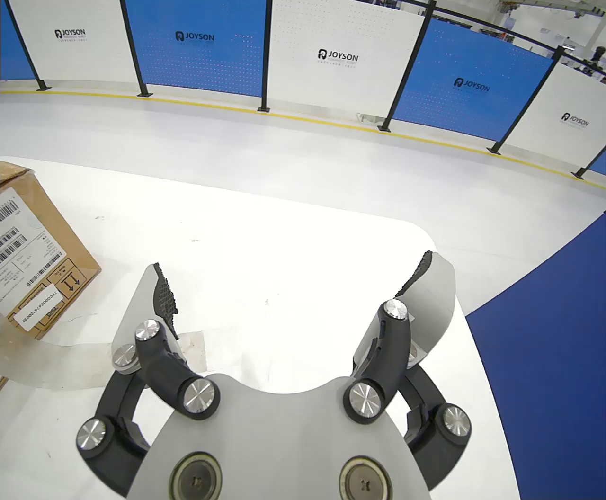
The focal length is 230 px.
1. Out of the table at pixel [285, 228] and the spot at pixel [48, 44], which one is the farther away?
the spot at pixel [48, 44]
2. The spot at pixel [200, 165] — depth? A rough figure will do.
approx. 1.7 m
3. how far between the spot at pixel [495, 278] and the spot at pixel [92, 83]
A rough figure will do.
approx. 4.3 m
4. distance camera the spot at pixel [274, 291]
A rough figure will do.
approx. 0.4 m
